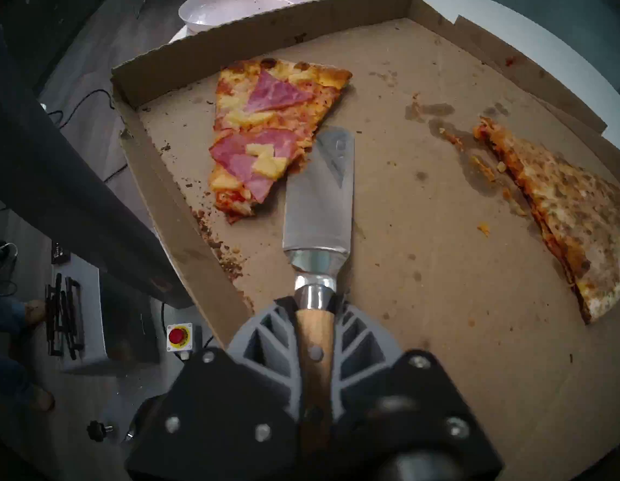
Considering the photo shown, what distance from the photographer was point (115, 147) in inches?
47.83

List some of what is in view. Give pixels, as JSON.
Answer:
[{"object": "spatula", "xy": [318, 202]}]

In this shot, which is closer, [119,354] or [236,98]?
[236,98]

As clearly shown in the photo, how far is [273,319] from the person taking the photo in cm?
10.3

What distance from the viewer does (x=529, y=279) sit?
0.174m

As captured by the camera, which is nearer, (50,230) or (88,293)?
(50,230)

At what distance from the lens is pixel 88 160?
3.865 ft

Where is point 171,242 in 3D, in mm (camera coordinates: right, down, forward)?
(-77, 1, 143)

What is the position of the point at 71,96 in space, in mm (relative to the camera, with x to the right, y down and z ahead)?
(-1602, -954, 1410)

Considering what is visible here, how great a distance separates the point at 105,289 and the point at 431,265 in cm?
70.8

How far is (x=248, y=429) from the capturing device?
54mm

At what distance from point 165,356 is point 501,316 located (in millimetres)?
869

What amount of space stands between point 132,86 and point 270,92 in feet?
0.458

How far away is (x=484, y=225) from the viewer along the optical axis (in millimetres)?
192

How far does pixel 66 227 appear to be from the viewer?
12.95 inches

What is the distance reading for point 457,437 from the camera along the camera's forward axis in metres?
0.050

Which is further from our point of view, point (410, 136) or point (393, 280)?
point (410, 136)

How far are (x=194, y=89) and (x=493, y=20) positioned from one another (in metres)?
0.576
